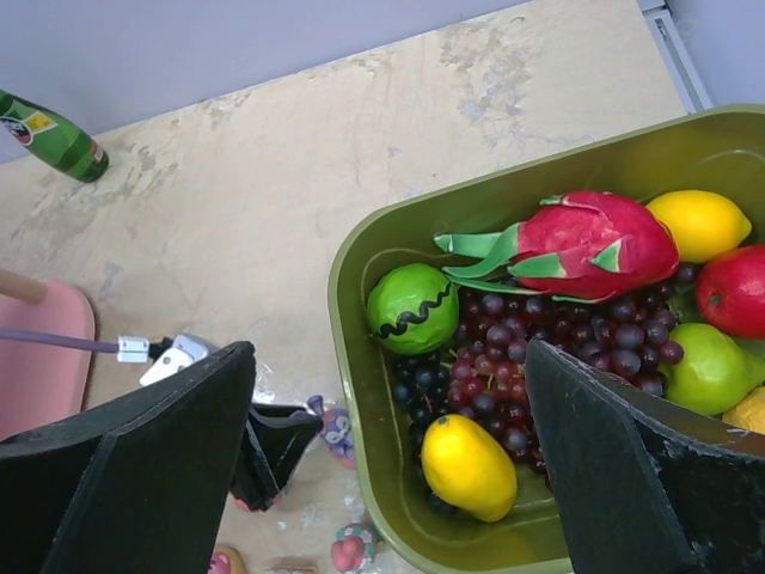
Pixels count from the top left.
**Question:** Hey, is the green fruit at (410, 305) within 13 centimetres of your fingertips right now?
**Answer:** No.

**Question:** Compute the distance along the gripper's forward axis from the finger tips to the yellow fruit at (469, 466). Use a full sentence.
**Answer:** The approach depth from the fingertips to the yellow fruit at (469, 466) is about 4.5 centimetres.

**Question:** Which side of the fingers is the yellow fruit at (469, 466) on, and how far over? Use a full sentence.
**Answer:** The left/right gap between the gripper fingers and the yellow fruit at (469, 466) measures 6.0 centimetres right.

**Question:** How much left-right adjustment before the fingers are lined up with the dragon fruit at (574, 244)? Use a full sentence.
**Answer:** Lining my fingers up with the dragon fruit at (574, 244) takes a sideways move of 14.0 centimetres right.

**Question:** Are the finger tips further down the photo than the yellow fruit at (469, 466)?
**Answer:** No.

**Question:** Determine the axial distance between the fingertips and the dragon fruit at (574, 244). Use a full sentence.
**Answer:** The axial distance from the jaws to the dragon fruit at (574, 244) is 17.5 centimetres.

